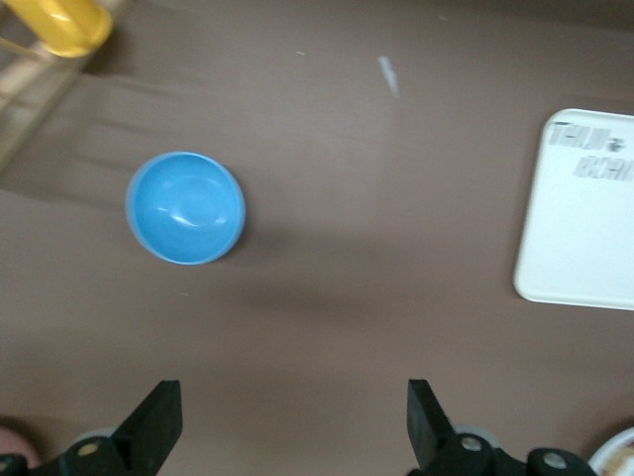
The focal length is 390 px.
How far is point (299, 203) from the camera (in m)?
0.51
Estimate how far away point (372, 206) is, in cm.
51.8
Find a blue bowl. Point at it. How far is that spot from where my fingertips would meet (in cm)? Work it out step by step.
Where the fingertips would meet: at (296, 387), depth ≈ 16.4 cm
Blue bowl: at (185, 210), depth ≈ 49.4 cm
Ahead = object depth - fingertip depth = 49.4 - 16.4 = 33.0 cm
Right of the fingertips ≈ -16.3 cm
Down from the fingertips ≈ -10.3 cm
Straight-line distance = sqrt(ahead^2 + right^2 + down^2) = sqrt(33.0^2 + (-16.3)^2 + (-10.3)^2) = 38.2 cm
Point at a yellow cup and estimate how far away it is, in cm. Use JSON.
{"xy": [71, 27], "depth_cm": 37.6}
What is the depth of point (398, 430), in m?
0.58
